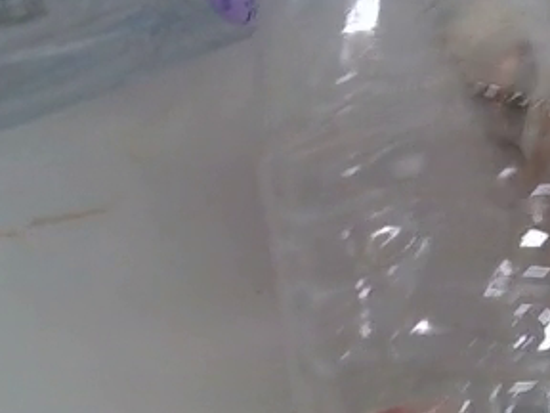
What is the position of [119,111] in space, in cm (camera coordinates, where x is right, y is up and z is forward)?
(-5.8, 3.5, 29.6)

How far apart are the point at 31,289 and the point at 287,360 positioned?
0.101 metres

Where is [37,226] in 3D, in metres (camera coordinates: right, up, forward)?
(-0.082, -0.007, 0.273)

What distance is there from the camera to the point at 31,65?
0.265m

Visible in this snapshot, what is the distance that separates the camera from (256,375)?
297 mm

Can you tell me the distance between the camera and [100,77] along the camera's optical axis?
0.966ft

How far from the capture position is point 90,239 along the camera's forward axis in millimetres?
280

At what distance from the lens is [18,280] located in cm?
26.6

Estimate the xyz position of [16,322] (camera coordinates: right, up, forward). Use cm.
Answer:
(-8.6, -3.9, 26.3)

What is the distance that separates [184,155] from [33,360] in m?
0.095

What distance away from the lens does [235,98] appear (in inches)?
12.61

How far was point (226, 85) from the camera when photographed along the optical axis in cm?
32.0

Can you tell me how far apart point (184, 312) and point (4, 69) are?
104mm

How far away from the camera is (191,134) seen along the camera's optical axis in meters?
0.308

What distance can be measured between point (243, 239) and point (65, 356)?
0.081m

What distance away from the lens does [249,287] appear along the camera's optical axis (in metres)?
0.304

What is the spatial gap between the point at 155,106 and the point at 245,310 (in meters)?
0.087
